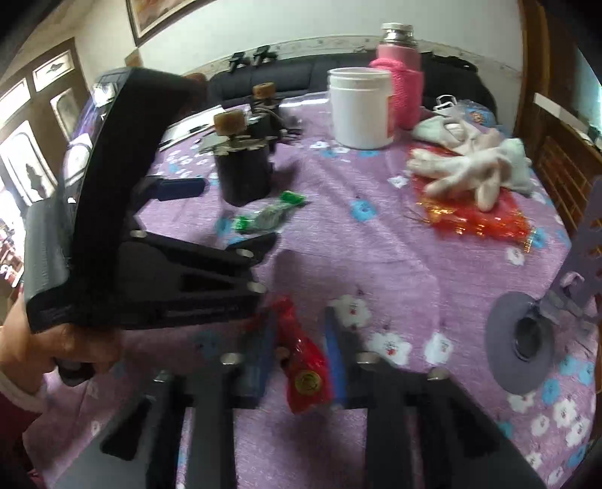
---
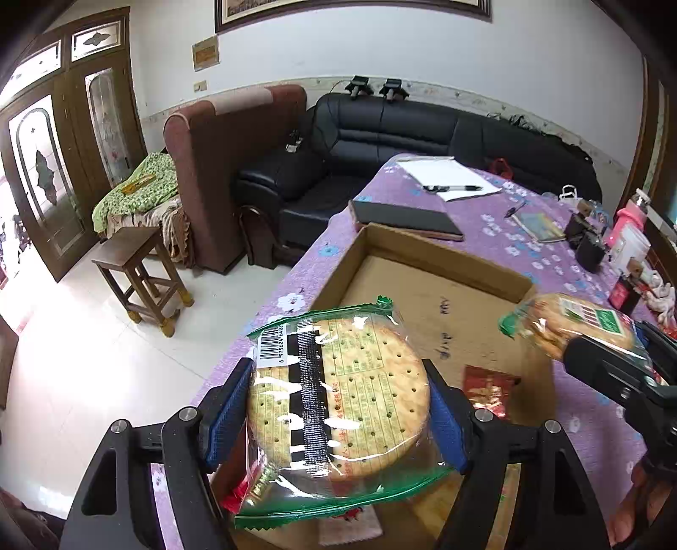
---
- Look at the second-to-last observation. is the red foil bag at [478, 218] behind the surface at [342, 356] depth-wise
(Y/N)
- Y
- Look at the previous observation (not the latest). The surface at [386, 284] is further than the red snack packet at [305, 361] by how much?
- 1.7 in
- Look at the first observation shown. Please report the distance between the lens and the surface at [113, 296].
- 2.6 in
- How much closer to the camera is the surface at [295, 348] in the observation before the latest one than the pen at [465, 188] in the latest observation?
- 13.1 in
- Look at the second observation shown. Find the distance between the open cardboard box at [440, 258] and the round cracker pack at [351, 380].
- 8.1 in
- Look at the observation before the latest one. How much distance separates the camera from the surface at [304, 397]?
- 3.9 in
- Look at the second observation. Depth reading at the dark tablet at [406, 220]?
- 13.0 in
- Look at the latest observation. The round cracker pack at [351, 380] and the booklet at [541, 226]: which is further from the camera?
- The booklet
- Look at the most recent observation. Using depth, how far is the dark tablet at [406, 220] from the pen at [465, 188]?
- 9.1 in
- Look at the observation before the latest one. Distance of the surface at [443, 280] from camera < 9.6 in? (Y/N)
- Y
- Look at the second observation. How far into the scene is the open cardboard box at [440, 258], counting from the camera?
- 10.2 in
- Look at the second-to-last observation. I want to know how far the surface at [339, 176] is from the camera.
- 8.2 in
